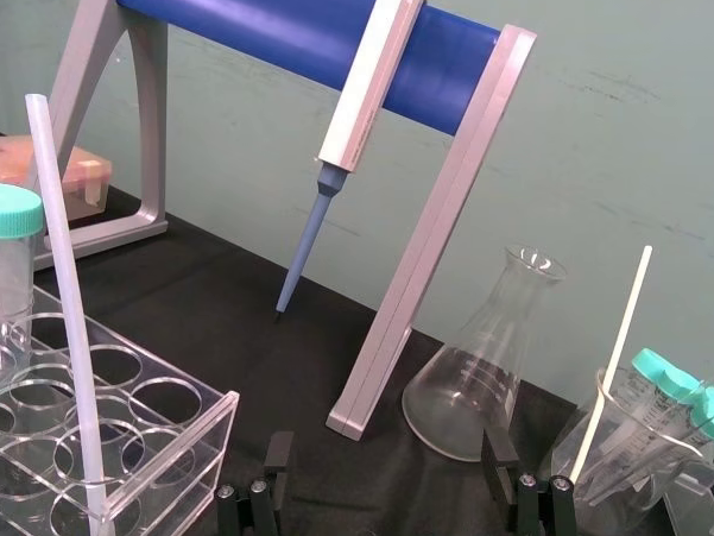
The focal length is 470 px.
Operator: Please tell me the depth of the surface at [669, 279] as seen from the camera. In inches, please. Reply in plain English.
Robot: The depth is 25.3 in.
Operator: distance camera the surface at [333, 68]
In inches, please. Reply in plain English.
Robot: Approximately 12.1 in.
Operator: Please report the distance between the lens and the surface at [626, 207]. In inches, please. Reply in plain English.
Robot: Depth: 24.9 in.
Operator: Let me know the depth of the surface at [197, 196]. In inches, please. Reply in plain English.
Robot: Estimated at 33.7 in.
